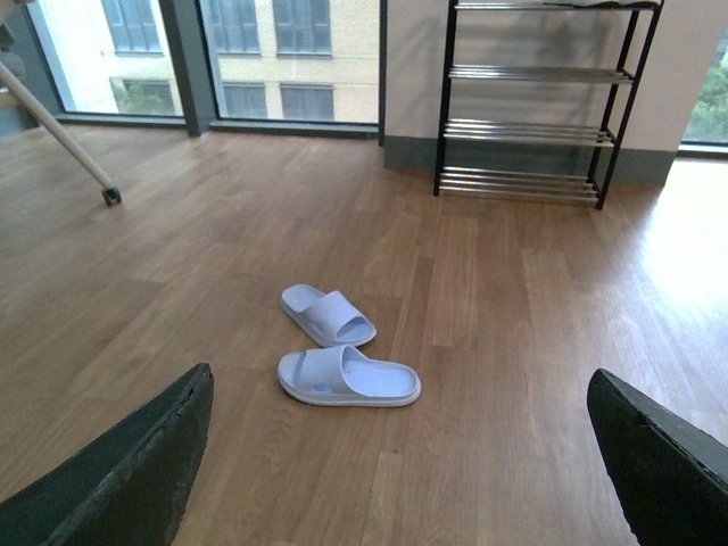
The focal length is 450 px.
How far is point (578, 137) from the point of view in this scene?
1.43 meters

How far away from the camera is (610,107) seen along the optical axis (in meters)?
1.37

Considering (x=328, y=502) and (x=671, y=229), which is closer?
(x=328, y=502)

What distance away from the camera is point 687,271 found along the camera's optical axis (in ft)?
3.47

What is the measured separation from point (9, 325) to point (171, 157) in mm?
1048

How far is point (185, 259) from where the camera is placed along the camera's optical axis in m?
1.14

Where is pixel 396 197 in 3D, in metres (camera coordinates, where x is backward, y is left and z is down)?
(-1.431, -0.100, -0.256)

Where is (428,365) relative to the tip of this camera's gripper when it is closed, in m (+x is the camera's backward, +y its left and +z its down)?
(-0.707, -0.105, 0.133)

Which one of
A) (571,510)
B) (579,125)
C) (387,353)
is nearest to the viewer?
(571,510)

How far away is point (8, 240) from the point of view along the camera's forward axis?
1.23 metres

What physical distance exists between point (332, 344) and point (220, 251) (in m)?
0.50

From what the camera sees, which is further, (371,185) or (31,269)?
(371,185)

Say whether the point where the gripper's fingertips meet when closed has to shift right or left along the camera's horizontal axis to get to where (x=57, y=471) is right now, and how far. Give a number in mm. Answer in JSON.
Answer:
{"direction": "left", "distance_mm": 52}

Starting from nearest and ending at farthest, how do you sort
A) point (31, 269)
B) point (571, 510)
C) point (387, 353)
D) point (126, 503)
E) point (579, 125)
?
1. point (126, 503)
2. point (571, 510)
3. point (387, 353)
4. point (31, 269)
5. point (579, 125)

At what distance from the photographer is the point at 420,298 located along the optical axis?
3.207ft

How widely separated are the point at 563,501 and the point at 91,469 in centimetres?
66.4

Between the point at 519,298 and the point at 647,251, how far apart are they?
16.96 inches

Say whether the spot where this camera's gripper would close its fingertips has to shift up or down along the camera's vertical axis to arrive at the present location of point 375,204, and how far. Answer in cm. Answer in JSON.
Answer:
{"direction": "up", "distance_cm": 25.0}

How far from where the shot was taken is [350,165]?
1691mm

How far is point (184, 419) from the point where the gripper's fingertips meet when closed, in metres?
0.04

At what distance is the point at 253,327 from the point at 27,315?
0.49m

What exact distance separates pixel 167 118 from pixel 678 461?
8.158 ft

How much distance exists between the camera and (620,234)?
1.21 metres

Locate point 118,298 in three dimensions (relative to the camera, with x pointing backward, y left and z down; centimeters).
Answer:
(-100.0, 54.6, 4.5)

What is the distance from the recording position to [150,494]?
0.07m

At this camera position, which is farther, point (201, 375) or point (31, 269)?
point (31, 269)

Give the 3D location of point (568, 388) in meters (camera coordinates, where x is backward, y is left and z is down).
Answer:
(-0.754, -0.340, 0.184)
